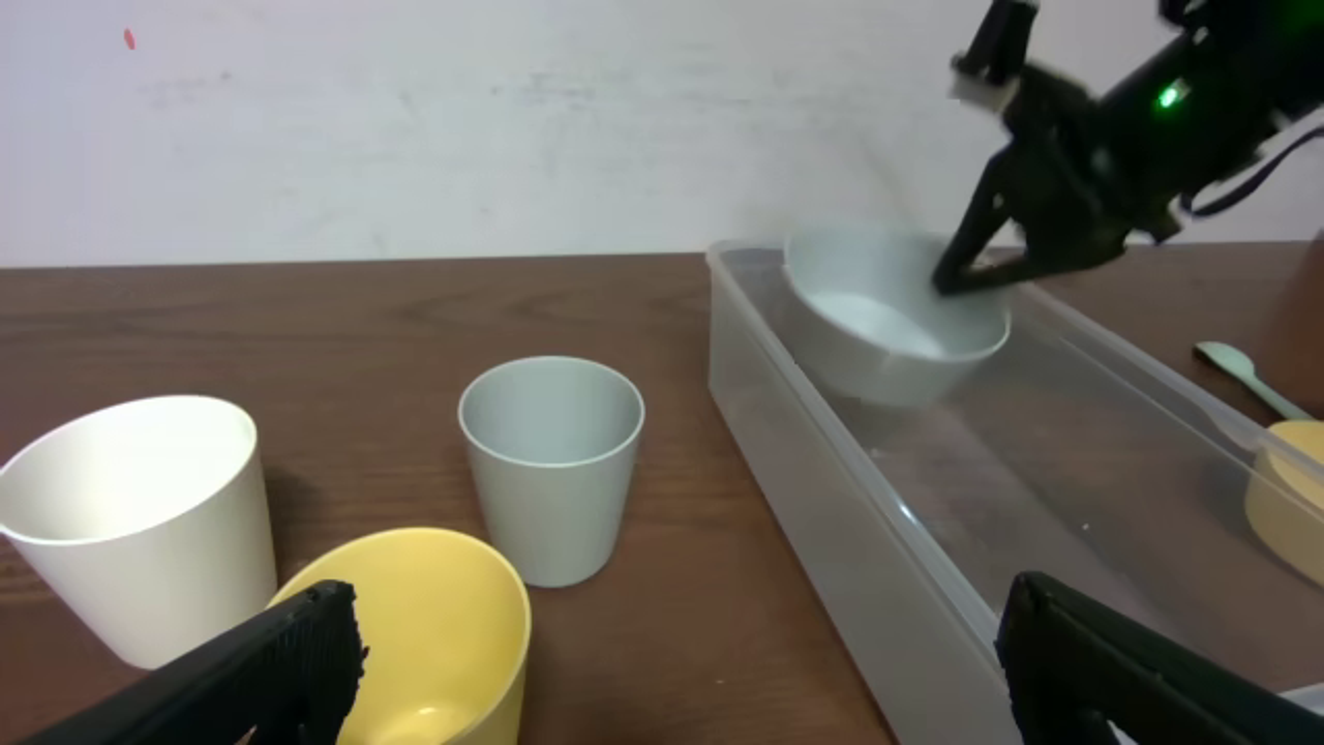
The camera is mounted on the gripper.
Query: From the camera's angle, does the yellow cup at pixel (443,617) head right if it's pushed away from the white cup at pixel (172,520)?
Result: Yes
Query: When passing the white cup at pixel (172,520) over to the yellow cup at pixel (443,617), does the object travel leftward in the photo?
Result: No
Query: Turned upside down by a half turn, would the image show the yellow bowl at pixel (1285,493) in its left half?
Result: Yes
